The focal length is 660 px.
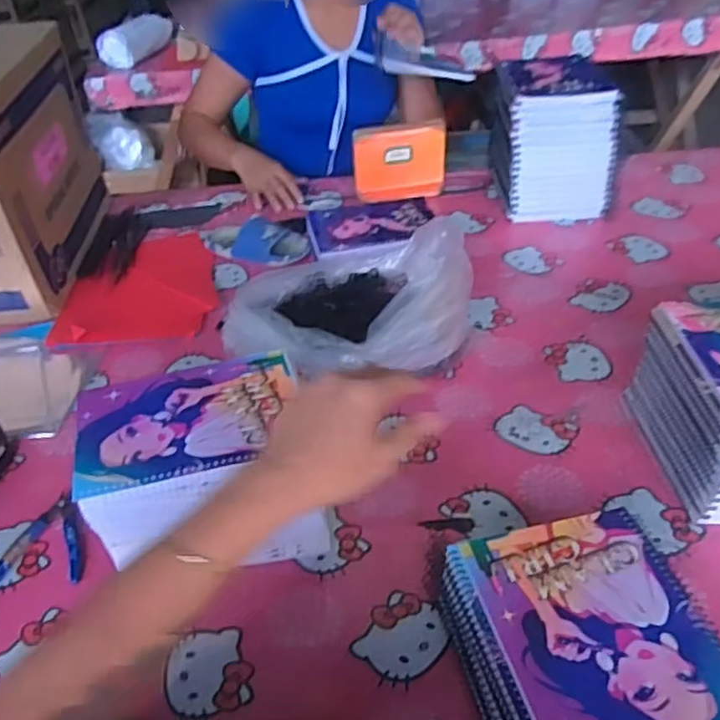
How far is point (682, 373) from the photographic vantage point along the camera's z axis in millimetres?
670

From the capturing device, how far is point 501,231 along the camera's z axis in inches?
45.63

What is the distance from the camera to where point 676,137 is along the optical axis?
8.662 feet

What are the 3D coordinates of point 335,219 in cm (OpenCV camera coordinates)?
(-4.1, -21.8, 110.9)

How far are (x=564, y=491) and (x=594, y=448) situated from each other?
7.3 cm

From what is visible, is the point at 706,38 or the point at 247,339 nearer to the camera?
the point at 247,339

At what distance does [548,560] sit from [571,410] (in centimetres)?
30.4

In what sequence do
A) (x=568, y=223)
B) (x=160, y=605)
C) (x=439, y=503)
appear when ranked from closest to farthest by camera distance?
(x=160, y=605)
(x=439, y=503)
(x=568, y=223)

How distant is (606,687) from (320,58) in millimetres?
1258

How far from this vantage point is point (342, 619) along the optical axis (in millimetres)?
571

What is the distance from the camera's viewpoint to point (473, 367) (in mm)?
852

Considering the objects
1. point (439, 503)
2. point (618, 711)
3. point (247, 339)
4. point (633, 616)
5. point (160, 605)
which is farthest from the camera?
point (247, 339)

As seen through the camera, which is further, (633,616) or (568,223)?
(568,223)

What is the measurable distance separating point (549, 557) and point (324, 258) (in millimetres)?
636

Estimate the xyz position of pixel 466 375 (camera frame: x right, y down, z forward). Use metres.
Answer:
(0.131, 0.024, 0.840)

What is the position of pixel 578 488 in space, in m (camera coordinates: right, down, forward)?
(0.224, 0.137, 0.683)

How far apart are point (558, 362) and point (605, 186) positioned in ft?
1.424

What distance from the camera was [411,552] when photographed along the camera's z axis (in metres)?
0.625

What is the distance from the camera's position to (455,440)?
0.748 meters

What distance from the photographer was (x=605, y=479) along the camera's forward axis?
69.1cm

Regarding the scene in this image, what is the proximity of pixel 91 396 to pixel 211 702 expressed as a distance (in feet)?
0.970

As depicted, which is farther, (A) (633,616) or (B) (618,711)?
(A) (633,616)

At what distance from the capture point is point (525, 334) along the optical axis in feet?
2.989
